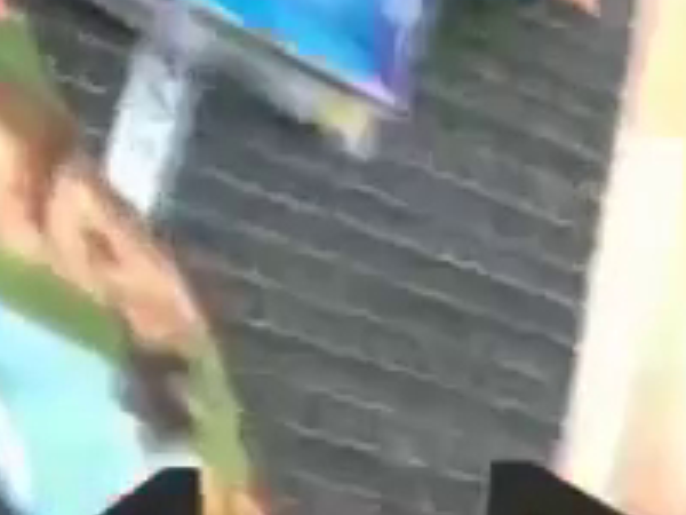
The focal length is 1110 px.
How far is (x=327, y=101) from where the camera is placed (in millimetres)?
185

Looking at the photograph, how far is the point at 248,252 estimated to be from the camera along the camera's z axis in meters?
0.182

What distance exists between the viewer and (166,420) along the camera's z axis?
151 mm

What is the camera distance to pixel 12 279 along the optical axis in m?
0.148

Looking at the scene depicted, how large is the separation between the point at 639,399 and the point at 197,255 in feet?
0.292

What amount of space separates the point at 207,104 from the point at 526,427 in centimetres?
7.9

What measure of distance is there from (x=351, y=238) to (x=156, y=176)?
0.035 meters

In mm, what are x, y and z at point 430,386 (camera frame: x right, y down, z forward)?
(15, 22, 191)

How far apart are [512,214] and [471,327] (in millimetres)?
23

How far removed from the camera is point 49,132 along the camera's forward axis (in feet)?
0.503

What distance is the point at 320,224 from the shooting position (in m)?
0.188

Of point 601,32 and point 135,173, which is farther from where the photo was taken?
point 601,32

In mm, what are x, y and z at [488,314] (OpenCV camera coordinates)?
(25, 10, 198)

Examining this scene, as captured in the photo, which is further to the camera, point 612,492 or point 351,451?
point 612,492

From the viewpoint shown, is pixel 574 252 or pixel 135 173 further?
pixel 574 252

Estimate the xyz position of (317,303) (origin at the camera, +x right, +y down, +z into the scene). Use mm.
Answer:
(-5, 8, 185)

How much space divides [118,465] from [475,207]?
3.26 inches

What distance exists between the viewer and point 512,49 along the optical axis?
0.687ft

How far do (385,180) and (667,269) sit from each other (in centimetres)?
6.2

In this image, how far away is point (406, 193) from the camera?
0.195 m

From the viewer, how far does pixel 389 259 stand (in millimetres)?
192
